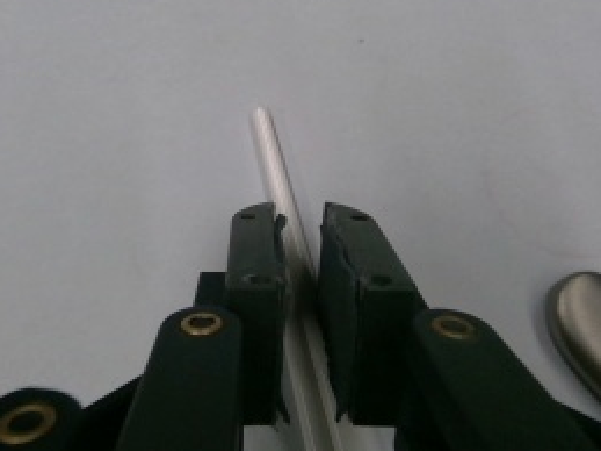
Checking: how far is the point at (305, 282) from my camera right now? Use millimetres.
From the viewpoint of this photo, the point at (305, 282) is 101 mm away.

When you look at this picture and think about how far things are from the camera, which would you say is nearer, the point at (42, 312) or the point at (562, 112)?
Out of the point at (42, 312) and the point at (562, 112), closest to the camera is the point at (42, 312).

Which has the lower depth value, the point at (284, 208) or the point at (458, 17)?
When the point at (284, 208) and the point at (458, 17) are compared by distance to the camera, the closer is the point at (284, 208).

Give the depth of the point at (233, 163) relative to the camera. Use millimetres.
From the viewpoint of this photo, the point at (233, 163) is 115 mm away.

